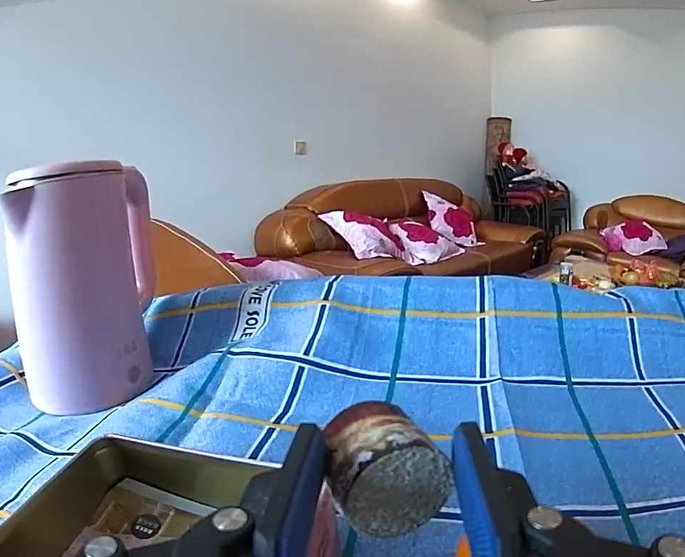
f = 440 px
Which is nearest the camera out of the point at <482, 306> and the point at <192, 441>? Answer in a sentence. The point at <192, 441> sits closer.
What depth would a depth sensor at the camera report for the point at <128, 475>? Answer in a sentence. I'd say 9.1 inches.
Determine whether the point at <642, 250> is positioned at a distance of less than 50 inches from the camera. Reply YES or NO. NO
